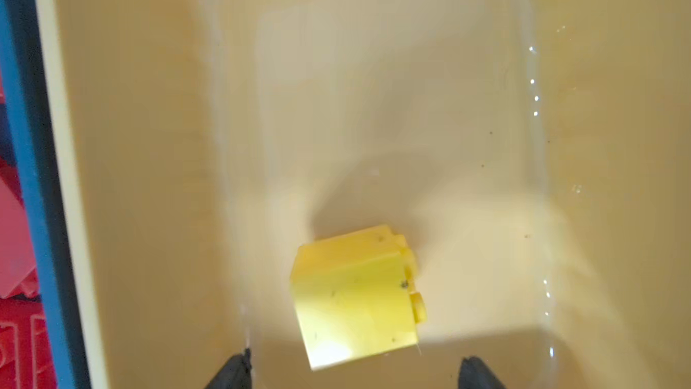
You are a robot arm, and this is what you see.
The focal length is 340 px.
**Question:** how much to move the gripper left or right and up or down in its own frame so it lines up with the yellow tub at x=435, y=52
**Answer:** 3 cm to the right / 7 cm up

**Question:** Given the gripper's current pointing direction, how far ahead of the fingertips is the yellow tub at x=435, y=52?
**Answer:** About 8 cm

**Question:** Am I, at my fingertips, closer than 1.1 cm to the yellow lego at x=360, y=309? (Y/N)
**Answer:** N

